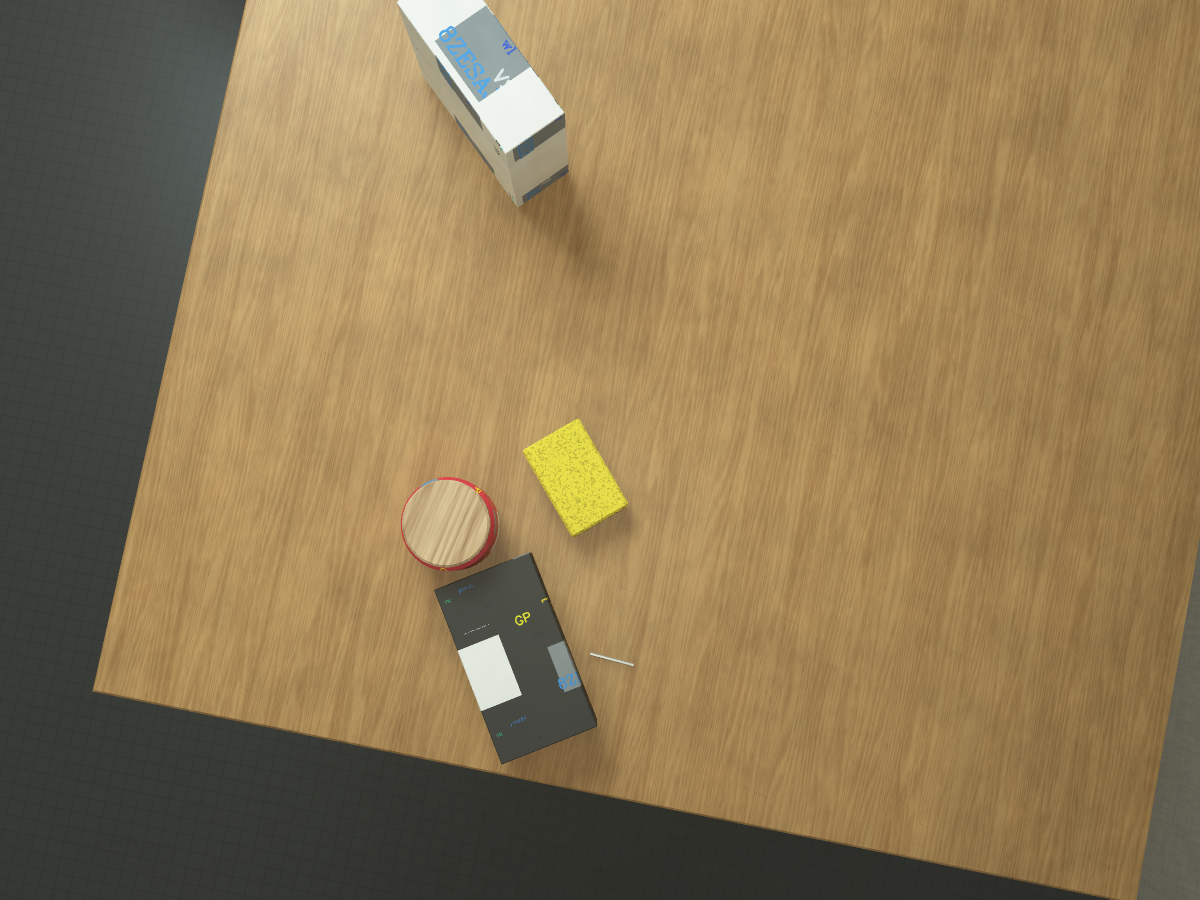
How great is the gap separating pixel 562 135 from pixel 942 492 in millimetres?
486

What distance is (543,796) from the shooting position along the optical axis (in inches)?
90.19

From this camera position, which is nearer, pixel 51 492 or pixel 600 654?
pixel 600 654

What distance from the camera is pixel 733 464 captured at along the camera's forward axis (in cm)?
146.2

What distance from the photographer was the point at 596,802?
229.0 cm

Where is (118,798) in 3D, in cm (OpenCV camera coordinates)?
(-70.8, 51.3, 228.9)

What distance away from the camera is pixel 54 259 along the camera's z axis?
234.2 centimetres

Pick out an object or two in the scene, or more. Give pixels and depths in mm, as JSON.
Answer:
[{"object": "jar", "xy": [449, 524], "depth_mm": 1361}, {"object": "sponge", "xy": [575, 478], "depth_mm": 1429}]

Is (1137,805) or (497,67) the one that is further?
(1137,805)

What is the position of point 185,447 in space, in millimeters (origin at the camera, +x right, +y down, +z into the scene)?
(-389, -2, 1461)

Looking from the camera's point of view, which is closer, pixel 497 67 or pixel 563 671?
pixel 497 67

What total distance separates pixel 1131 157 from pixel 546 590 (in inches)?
27.23

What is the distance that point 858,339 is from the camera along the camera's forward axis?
57.89 inches

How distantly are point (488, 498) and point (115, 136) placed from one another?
1254mm

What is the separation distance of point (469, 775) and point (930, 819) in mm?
997

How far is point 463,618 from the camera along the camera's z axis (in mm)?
1388

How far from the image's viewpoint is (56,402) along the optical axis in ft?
7.637

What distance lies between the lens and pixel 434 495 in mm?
1362
